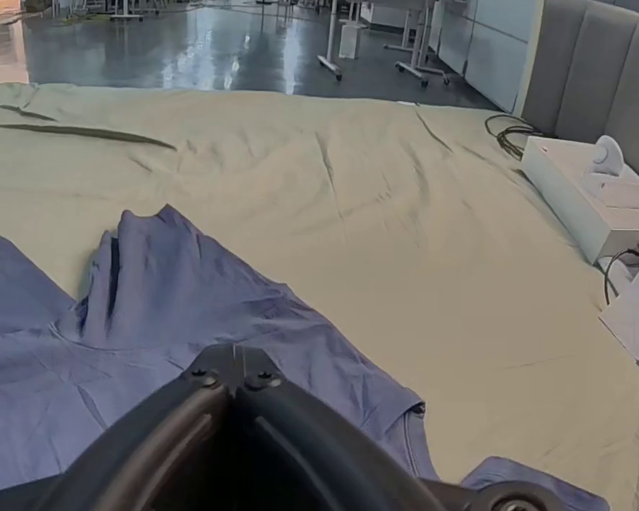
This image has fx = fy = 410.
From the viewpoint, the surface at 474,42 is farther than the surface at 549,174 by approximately 95 inches.
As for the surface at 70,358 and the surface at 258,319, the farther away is the surface at 258,319.
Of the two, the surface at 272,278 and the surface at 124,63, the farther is the surface at 124,63.
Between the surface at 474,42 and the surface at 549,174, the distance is 120 inches.
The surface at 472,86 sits 124 inches from the camera.
